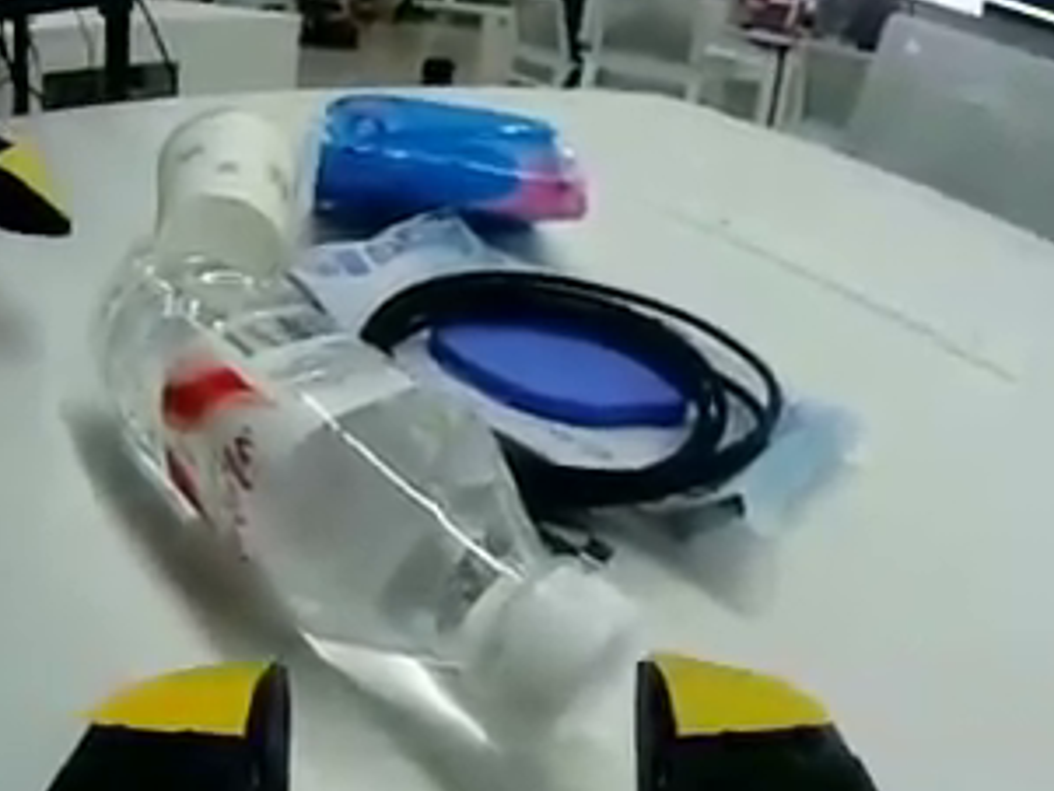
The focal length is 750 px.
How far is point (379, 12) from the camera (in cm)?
505.2
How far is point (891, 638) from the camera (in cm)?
16.9
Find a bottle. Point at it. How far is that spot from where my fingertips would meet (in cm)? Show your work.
Where the fingertips would meet: at (513, 643), depth ≈ 12.8 cm
Bottle: at (348, 474), depth ≈ 14.2 cm
Forward = object depth - fingertip depth = 14.2 - 12.8 = 1.4 cm
Right of the fingertips ≈ -3.1 cm
Down from the fingertips ≈ -2.9 cm
Straight-line distance = sqrt(forward^2 + right^2 + down^2) = sqrt(1.4^2 + (-3.1)^2 + (-2.9)^2) = 4.5 cm
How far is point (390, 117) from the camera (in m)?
0.385
